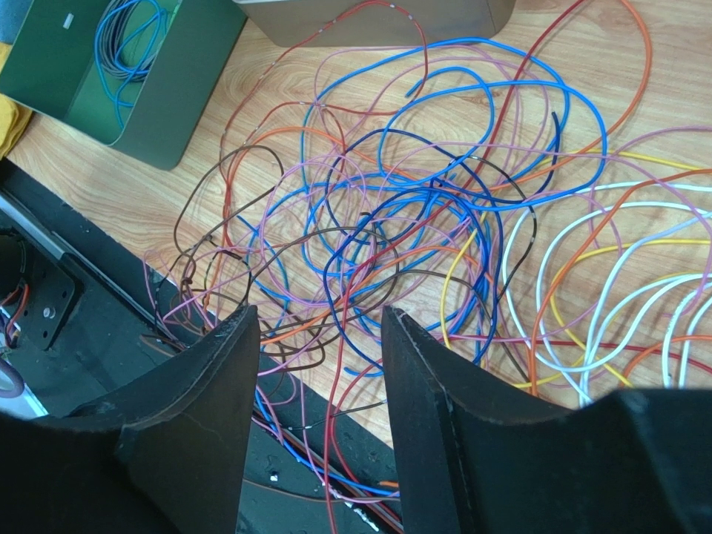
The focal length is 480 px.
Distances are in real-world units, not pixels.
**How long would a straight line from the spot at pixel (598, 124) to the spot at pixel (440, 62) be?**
101 millimetres

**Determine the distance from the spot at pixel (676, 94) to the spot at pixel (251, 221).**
258 millimetres

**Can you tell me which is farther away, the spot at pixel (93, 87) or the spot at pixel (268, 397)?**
the spot at pixel (93, 87)

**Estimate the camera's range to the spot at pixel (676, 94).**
245 millimetres

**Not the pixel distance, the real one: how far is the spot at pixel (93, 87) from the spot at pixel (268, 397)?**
368 millimetres

